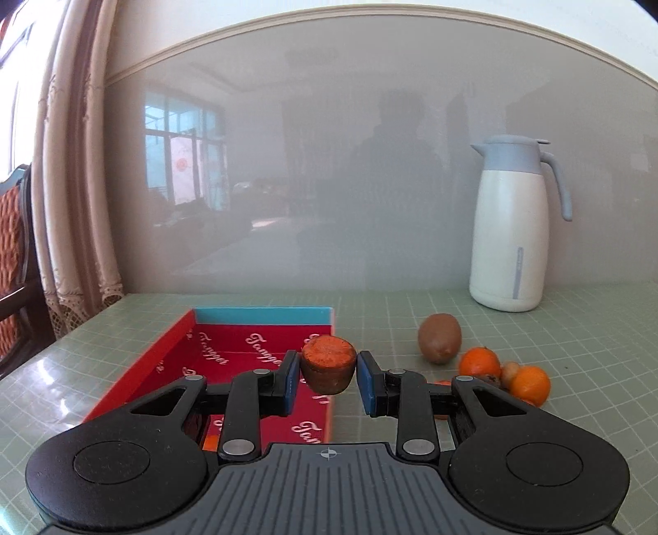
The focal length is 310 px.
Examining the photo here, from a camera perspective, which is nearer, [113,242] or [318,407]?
[318,407]

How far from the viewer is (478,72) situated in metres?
0.401

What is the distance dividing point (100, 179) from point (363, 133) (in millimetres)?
539

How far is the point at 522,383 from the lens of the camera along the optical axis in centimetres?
20.7

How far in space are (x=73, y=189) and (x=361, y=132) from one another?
60.0 centimetres

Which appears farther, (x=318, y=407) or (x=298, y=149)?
(x=298, y=149)

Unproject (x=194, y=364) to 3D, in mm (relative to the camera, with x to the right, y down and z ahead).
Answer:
(-149, 89, 310)

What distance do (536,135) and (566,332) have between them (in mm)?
354

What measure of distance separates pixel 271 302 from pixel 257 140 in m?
0.284

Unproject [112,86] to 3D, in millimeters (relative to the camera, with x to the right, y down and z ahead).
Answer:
(-514, -471, 478)

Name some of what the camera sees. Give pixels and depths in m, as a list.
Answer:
- white jug [511,230]: 0.367 m
- kiwi [439,338]: 0.288 m
- red box [230,341]: 0.335 m

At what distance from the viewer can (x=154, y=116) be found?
49.4 cm

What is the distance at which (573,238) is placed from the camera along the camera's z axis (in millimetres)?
457

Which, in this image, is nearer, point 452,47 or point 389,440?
point 389,440

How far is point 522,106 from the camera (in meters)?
0.405

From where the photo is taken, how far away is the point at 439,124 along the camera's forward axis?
1.459 feet

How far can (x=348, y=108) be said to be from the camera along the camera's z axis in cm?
45.7

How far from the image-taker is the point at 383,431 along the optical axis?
0.221 meters
